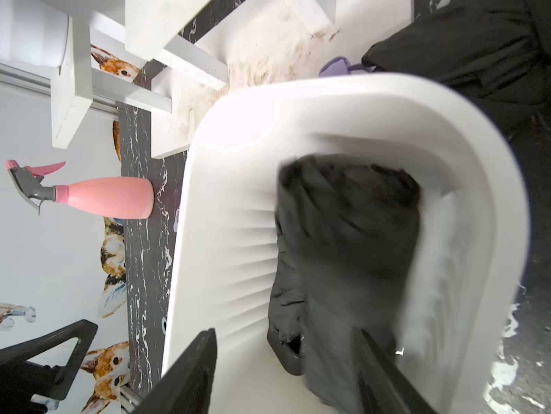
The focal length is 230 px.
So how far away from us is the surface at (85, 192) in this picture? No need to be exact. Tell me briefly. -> It's 42 cm away.
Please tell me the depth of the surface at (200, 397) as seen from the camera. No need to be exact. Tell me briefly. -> Roughly 8 cm.
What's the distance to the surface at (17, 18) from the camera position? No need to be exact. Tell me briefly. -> Estimated at 26 cm.
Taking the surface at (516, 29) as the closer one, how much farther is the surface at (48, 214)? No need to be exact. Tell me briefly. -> I'd say 47 cm.
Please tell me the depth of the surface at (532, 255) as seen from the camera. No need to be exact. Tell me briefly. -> 14 cm from the camera.
